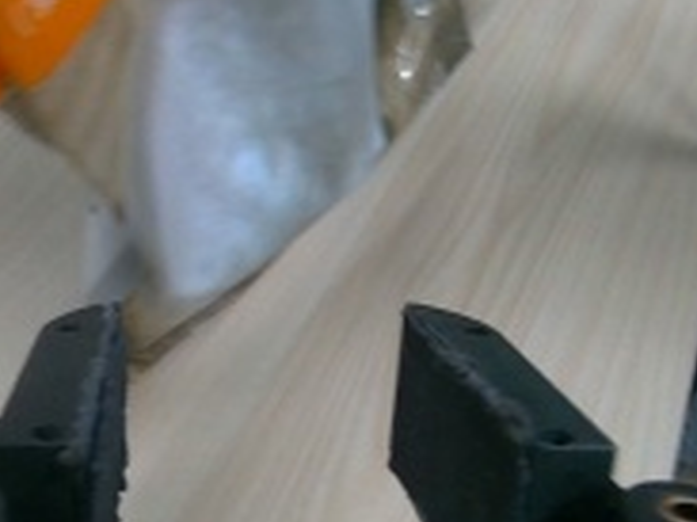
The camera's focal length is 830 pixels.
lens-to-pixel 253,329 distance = 9.1 inches
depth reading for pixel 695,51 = 15.5 inches
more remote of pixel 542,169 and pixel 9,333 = Pixel 542,169
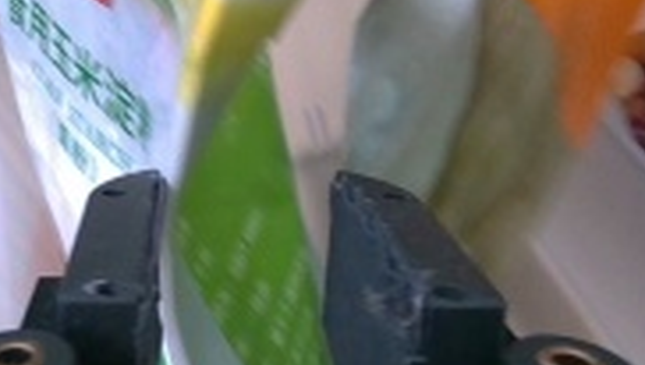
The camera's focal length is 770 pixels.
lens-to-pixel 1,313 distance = 6.3 inches
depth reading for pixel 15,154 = 7.9 inches
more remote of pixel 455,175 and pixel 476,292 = Pixel 455,175
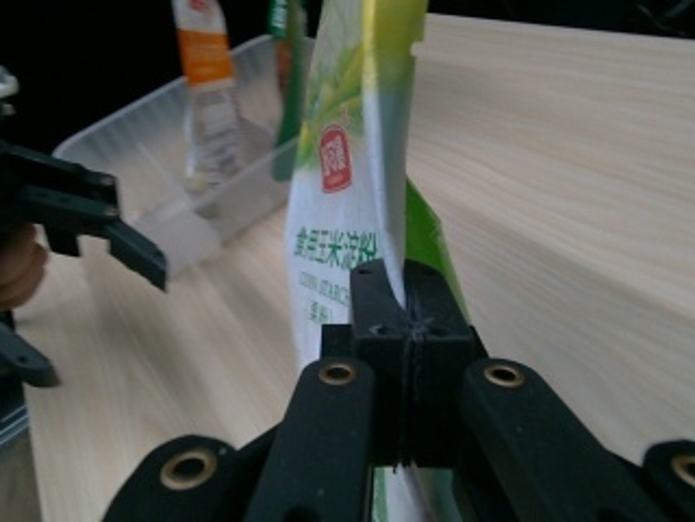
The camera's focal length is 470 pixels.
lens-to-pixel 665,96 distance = 14.4 inches
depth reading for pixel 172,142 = 18.0 inches
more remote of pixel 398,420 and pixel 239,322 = Pixel 239,322
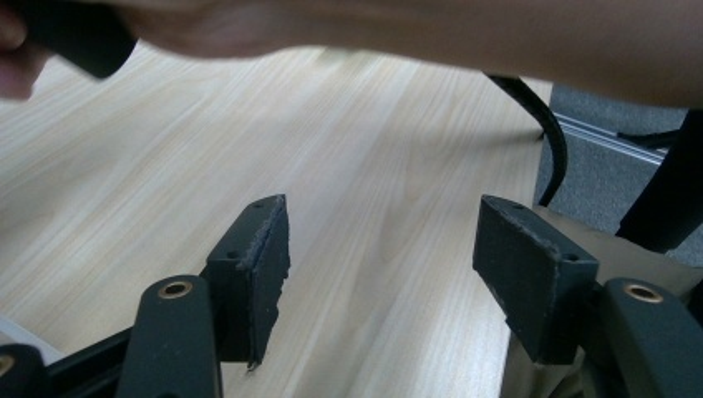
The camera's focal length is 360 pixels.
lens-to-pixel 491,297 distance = 7.1 inches
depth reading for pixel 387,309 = 6.8 inches
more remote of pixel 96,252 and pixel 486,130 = Pixel 486,130
